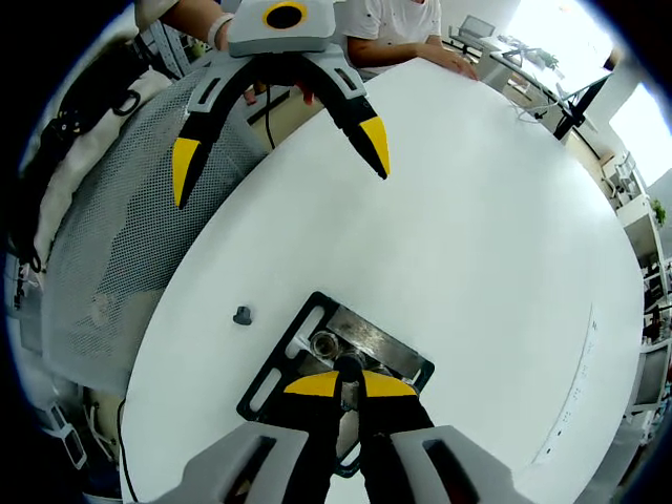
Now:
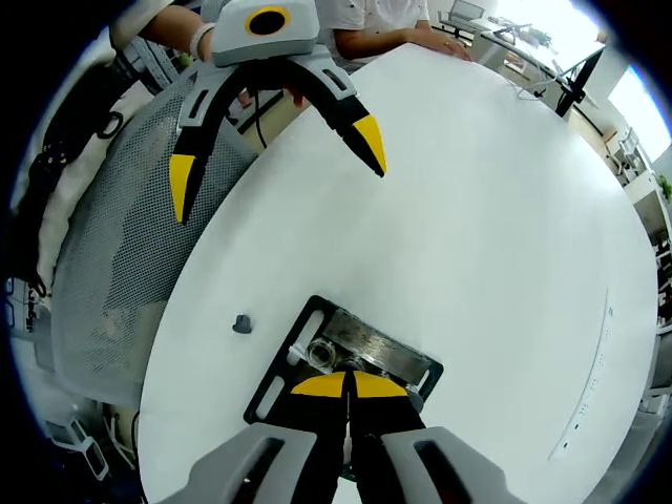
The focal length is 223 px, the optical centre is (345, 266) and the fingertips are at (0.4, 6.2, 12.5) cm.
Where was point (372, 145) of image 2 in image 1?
[377, 146]
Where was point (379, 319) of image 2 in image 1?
[377, 317]
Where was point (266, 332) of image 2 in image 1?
[265, 324]
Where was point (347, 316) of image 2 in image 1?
[349, 312]
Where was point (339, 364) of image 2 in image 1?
[340, 357]
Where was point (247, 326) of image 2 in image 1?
[248, 318]
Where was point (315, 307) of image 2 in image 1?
[316, 302]
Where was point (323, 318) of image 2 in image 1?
[324, 314]
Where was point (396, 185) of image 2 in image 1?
[397, 189]
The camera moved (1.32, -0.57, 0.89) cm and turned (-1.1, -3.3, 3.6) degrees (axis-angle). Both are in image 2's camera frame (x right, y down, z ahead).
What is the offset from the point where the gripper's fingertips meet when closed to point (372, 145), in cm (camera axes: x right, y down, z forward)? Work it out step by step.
In image 1: (377, 146)
Lens distortion: too large to triangulate
Depth ≈ 14.8 cm
Right of the camera ≈ 2.0 cm
Down from the camera ≈ -9.1 cm
From the fingertips = (right, down, depth) - fingertips = (2.0, -9.1, 14.8) - (0.4, 6.2, 12.5) = (1.6, -15.3, 2.3) cm
Between the fingers? no
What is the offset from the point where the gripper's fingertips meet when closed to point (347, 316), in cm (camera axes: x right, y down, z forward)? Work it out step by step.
In image 1: (349, 312)
Lens distortion: small
Without the rotation = (349, 312) rotated by (1.1, 3.3, -3.6) degrees = (365, 307)
Parallax in x = 365 - 347 = 18 px
Pixels from centre = 365 - 345 = 20 px
Depth = (focal length · move right - pixels from centre · move ahead) / parallax = (223 · 1.32 - 20 · 0.89) / 18 = (294.36 - 17.8) / 18 = 276.56 / 18 = 15.4 cm
Right of the camera = (x - centre x) · depth / focal length = (347 - 345) · 15.4 / 223 = 0.1 cm
Down from the camera = (y - centre y) · depth / focal length = (316 - 266) · 15.4 / 223 = 3.5 cm
From the fingertips = (right, down, depth) - fingertips = (0.1, 3.5, 15.4) - (0.4, 6.2, 12.5) = (-0.3, -2.7, 2.9) cm
Between the fingers? no
